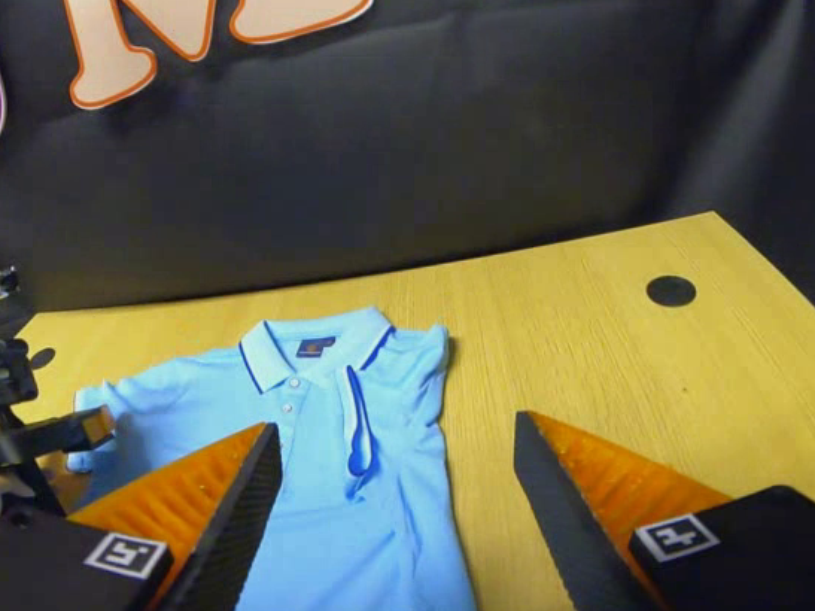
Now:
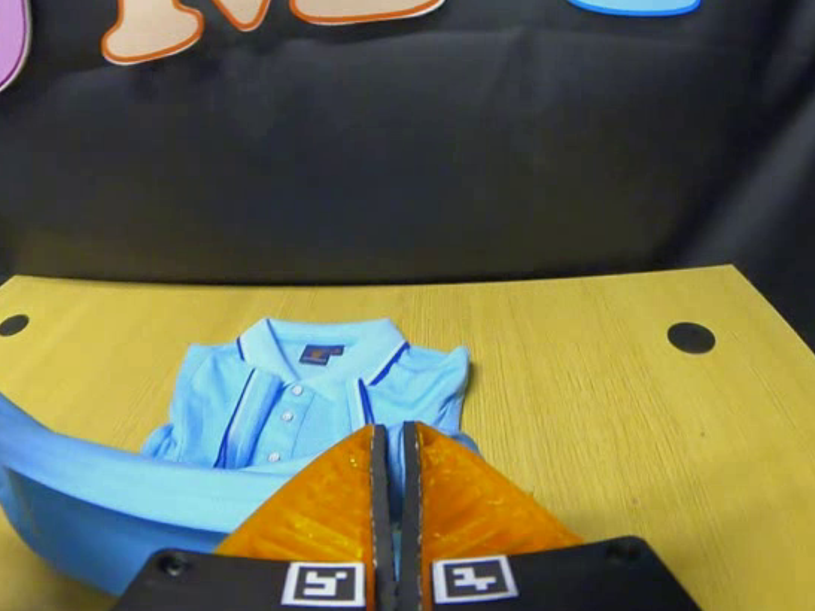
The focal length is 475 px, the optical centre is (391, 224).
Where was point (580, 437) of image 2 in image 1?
[561, 400]
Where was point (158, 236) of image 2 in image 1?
[158, 256]
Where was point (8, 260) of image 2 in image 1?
[28, 300]
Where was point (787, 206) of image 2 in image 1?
[763, 148]
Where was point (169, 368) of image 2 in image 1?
[178, 378]
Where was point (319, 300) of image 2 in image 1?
[312, 297]
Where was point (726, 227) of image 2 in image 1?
[701, 176]
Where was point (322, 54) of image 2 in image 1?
[271, 70]
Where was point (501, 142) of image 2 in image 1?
[453, 126]
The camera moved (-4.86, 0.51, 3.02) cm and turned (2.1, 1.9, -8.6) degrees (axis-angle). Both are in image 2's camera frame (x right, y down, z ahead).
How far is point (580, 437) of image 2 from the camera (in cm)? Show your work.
Same point in image 1: (561, 400)
Lens distortion: too large to triangulate
Depth ≈ 32.8 cm
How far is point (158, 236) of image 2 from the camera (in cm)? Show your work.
Same point in image 1: (158, 256)
Lens distortion: too large to triangulate
Depth ≈ 54.0 cm
